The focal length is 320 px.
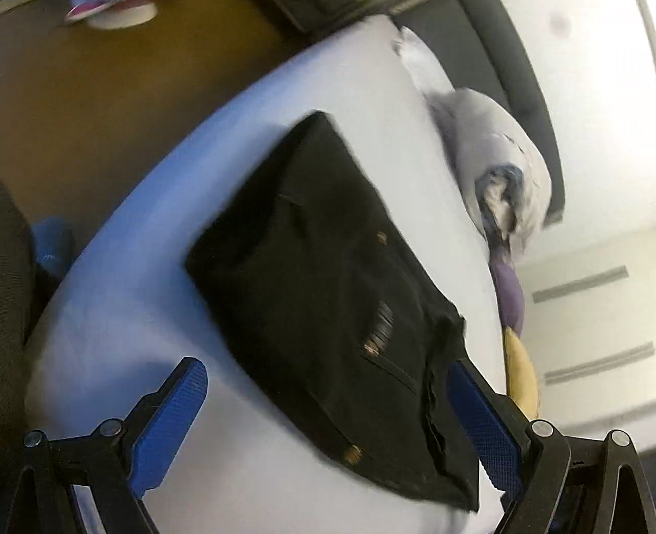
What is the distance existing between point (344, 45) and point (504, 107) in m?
1.552

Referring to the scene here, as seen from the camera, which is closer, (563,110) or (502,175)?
(502,175)

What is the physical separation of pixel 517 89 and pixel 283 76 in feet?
6.046

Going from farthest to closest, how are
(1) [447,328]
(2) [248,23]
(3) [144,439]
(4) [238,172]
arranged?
(2) [248,23], (1) [447,328], (4) [238,172], (3) [144,439]

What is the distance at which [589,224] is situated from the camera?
6.659ft

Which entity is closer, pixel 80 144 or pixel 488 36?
pixel 80 144

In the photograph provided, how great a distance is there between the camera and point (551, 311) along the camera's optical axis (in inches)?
87.97

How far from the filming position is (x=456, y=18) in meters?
1.233

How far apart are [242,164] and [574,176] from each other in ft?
8.381

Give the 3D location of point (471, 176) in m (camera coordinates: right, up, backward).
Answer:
(0.517, 0.329, -1.025)

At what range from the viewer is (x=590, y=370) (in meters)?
1.779

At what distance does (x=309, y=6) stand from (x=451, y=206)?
1.252 meters

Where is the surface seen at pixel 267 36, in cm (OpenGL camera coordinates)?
(-29.1, 112.0, -122.1)

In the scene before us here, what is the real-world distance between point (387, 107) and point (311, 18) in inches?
44.18

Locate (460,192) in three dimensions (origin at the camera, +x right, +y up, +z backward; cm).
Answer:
(49.4, 27.9, -109.3)

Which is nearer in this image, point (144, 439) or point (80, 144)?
point (144, 439)

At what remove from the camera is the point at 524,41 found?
126.0 centimetres

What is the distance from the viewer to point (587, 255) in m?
2.230

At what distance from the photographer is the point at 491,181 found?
1.033 meters

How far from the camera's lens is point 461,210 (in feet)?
3.320

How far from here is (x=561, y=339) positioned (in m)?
2.053

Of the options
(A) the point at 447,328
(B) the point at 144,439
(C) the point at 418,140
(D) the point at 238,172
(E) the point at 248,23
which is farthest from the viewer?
(E) the point at 248,23

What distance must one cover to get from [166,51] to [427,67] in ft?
3.655
